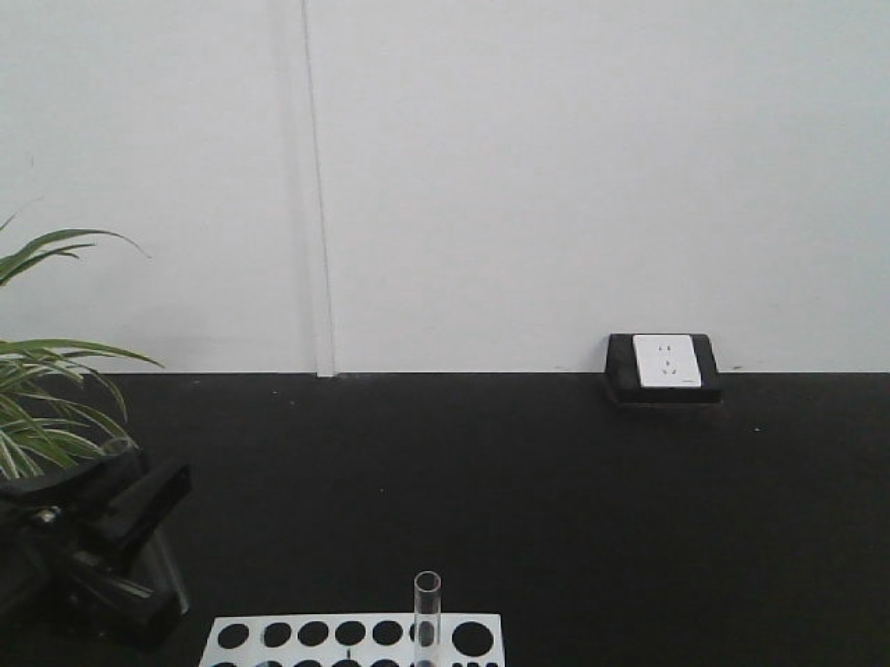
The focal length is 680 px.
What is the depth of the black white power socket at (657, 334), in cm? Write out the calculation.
Opposite edges: (607, 334), (707, 334)
Real span: about 15.8 cm
Span in the image = 707 - 607 = 100 px
Distance from the camera = focal length * real span / span in the image = 680 * 15.8 / 100 = 107.4 cm
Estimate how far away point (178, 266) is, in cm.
100.7
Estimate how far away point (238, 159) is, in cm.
93.7
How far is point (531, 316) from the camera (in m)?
1.031
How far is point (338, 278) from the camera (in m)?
1.005
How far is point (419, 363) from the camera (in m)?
1.070
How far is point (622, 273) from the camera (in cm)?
99.9
